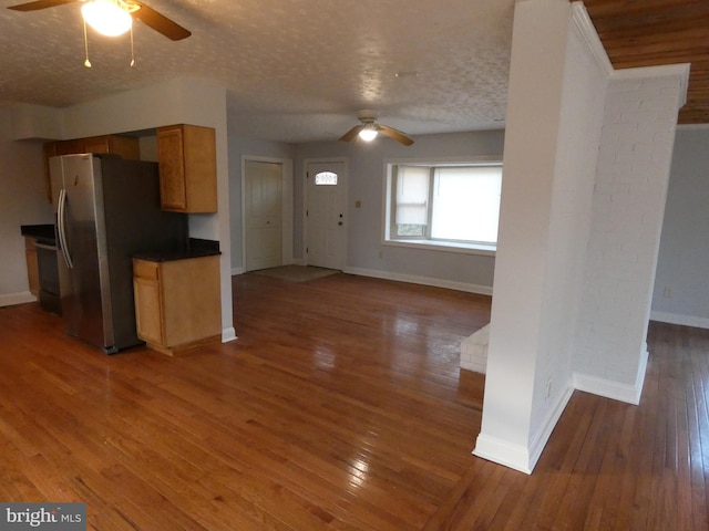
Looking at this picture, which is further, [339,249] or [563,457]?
[339,249]

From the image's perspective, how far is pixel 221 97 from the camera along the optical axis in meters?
3.73

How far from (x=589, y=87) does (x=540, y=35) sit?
28.4 inches

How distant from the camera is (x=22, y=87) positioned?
3943 mm

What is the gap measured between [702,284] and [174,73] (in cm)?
590

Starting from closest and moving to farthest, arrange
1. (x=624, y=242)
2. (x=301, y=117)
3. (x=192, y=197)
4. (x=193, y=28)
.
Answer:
(x=193, y=28)
(x=624, y=242)
(x=192, y=197)
(x=301, y=117)

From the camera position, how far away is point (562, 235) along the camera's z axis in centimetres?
231

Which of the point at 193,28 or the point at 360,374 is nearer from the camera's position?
the point at 193,28

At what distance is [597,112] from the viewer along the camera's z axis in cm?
276

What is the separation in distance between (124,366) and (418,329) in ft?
9.31

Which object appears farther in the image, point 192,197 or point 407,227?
point 407,227

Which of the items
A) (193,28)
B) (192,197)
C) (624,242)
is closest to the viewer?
(193,28)

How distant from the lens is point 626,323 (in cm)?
302

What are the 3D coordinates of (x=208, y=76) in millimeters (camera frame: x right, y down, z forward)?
(-1201, -1558, 3424)

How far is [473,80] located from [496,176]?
324 centimetres

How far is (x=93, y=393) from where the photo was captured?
2.97m

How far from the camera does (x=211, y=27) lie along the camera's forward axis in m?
2.42

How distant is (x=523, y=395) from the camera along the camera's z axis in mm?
2193

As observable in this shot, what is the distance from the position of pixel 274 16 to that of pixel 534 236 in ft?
5.92

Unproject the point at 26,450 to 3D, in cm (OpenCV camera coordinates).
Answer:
(-181, 102, 229)

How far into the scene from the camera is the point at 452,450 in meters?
2.39

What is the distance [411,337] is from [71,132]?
4.56m

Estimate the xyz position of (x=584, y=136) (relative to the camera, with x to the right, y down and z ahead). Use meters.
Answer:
(1.39, -0.78, 2.51)
